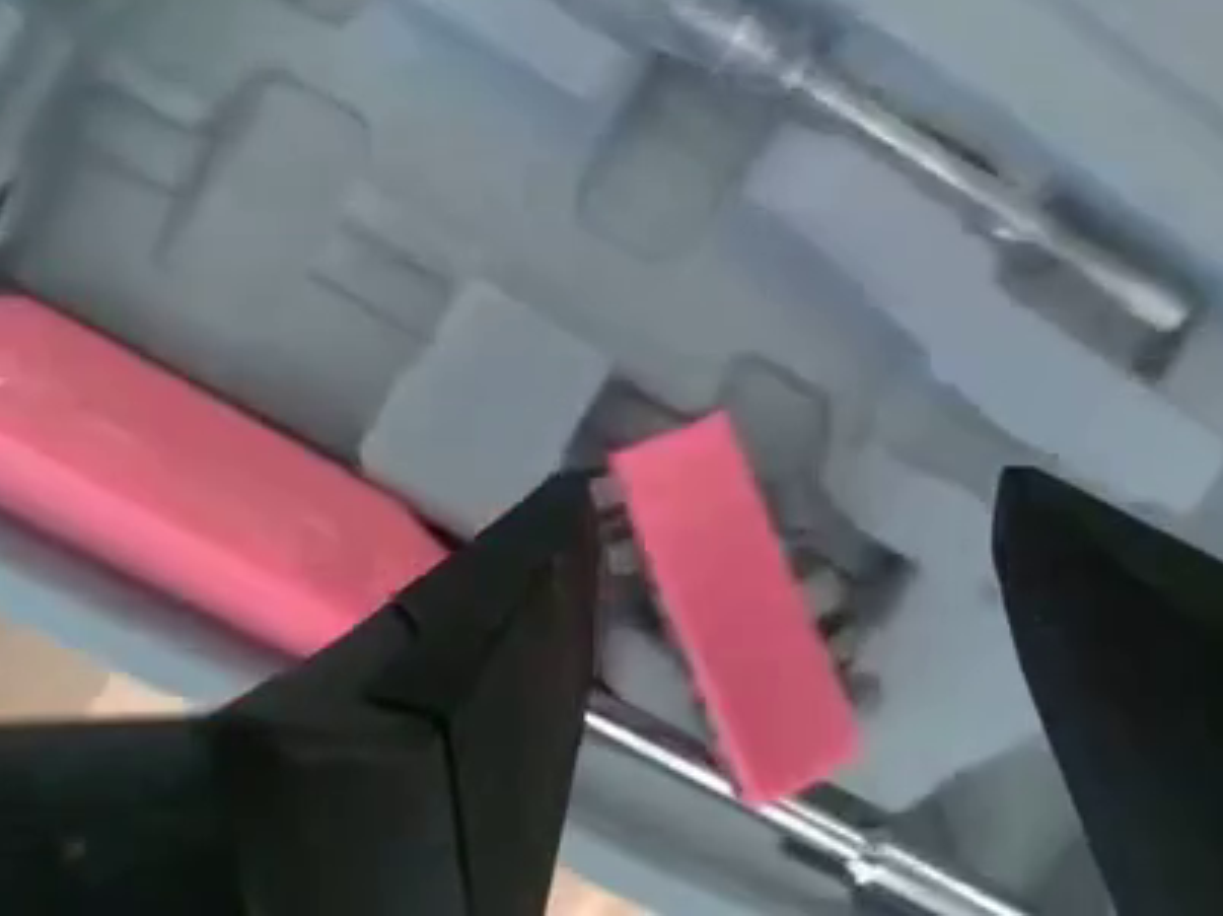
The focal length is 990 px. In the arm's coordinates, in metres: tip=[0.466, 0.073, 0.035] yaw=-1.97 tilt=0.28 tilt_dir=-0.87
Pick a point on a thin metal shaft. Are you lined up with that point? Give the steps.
Thin metal shaft: pixel (917, 141)
Spot straight below the gripper: (750, 462)
Offset right in the image ≈ 0.023 m
Offset up in the image ≈ 0.048 m
Image right, in the arm's axes = (cos(yaw), sin(yaw)) = (cos(-1.97), sin(-1.97)) = (-0.389, -0.921)
Image up, in the arm's axes = (-sin(yaw), cos(yaw)) = (0.921, -0.389)
Move = offset right × image right + offset up × image up = 0.023 × (-0.389, -0.921) + 0.048 × (0.921, -0.389) = (0.035, -0.040) m
Goal = tip + move = (0.466, 0.073) + (0.035, -0.040) = (0.501, 0.033) m
Length of the move = √(0.035² + (-0.040)²) = 0.053 m
Lined up (within 0.02 m)? 0.053 ≥ 0.02, so no
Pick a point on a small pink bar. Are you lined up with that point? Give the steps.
Small pink bar: pixel (725, 594)
Spot straight below the gripper: (750, 462)
Offset right in the image ≈ -0.006 m
Offset up in the image ≈ -0.014 m
Image right, in the arm's axes = (cos(yaw), sin(yaw)) = (cos(-1.97), sin(-1.97)) = (-0.389, -0.921)
Image up, in the arm's axes = (-sin(yaw), cos(yaw)) = (0.921, -0.389)
Move = offset right × image right + offset up × image up = -0.006 × (-0.389, -0.921) + (-0.014) × (0.921, -0.389) = (-0.011, 0.011) m
Goal = tip + move = (0.466, 0.073) + (-0.011, 0.011) = (0.455, 0.084) m
Length of the move = √((-0.011)² + 0.011²) = 0.016 m
Lined up (within 0.02 m)? 0.016 < 0.02, so yes
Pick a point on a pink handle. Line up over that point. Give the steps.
Pink handle: pixel (144, 479)
Spot straight below the gripper: (750, 462)
Offset right in the image ≈ -0.082 m
Offset up in the image ≈ 0.001 m
Image right, in the arm's axes = (cos(yaw), sin(yaw)) = (cos(-1.97), sin(-1.97)) = (-0.389, -0.921)
Image up, in the arm's axes = (-sin(yaw), cos(yaw)) = (0.921, -0.389)
Move = offset right × image right + offset up × image up = -0.082 × (-0.389, -0.921) + 0.001 × (0.921, -0.389) = (0.033, 0.075) m
Goal = tip + move = (0.466, 0.073) + (0.033, 0.075) = (0.499, 0.148) m
Length of the move = √(0.033² + 0.075²) = 0.082 m
Lined up to begin with (within 0.02 m)? 0.082 ≥ 0.02, so no
